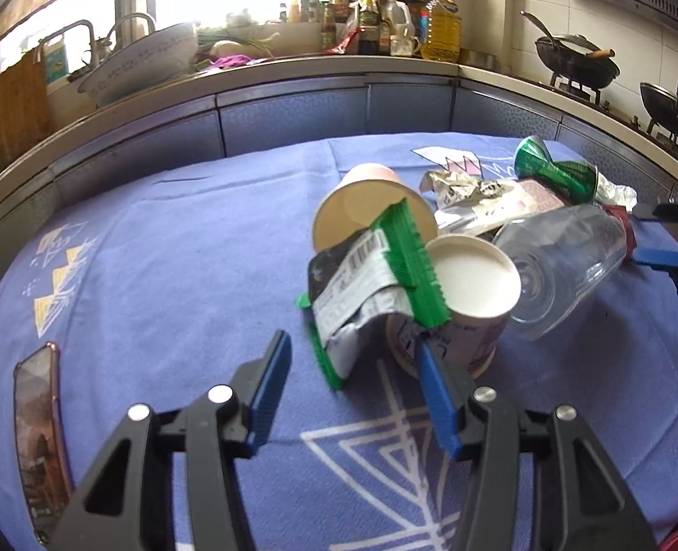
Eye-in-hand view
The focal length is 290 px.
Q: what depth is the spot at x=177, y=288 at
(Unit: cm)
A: 19.5 centimeters
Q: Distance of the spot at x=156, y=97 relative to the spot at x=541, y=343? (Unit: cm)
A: 65.1 centimeters
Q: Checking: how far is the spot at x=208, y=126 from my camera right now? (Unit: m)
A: 0.484 meters
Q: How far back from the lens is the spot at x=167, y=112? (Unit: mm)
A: 414 millimeters
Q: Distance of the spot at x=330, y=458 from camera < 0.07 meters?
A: no
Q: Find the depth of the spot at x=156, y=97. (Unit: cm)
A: 38.3 centimeters
